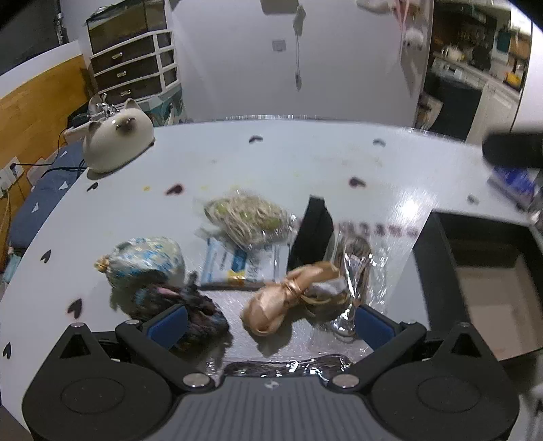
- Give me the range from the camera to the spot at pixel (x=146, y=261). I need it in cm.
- 23.5 cm.
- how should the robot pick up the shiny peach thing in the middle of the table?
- grip it gently around its middle so it doesn't get crushed or slip out.
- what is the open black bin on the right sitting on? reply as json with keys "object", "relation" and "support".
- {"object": "open black bin", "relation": "on", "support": "white table"}
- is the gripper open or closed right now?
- it's open, with a wide gap between the two black fingers.
